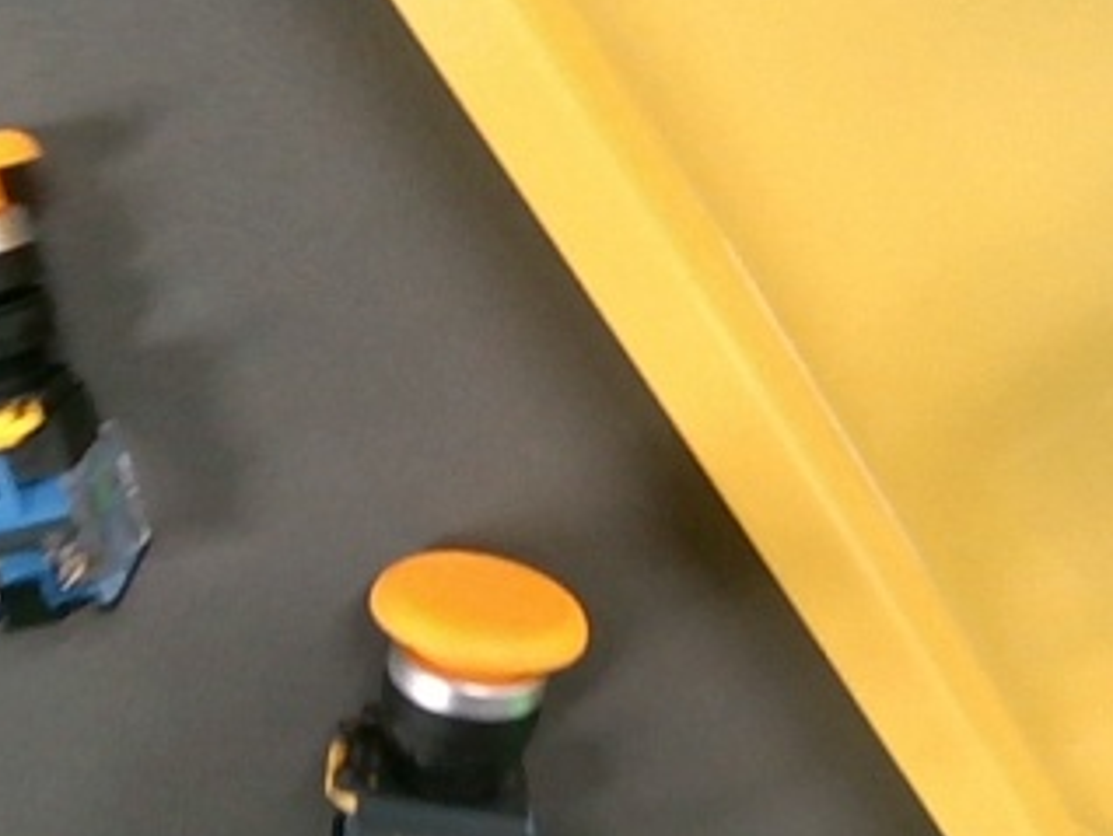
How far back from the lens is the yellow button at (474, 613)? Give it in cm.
roughly 23.7 cm
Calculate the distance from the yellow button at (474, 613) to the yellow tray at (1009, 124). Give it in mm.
roughly 124 mm
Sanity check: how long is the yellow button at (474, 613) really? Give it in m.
roughly 0.038 m
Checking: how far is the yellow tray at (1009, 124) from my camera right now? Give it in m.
roughly 0.230 m
